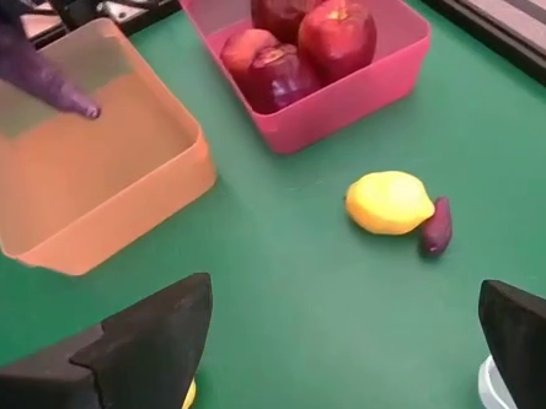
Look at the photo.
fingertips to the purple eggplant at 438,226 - 23 centimetres.
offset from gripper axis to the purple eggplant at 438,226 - 9 centimetres to the right, 6 centimetres down.
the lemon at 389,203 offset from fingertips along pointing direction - 20 centimetres.
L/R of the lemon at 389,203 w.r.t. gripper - Right.
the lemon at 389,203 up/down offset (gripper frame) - 4 centimetres down.
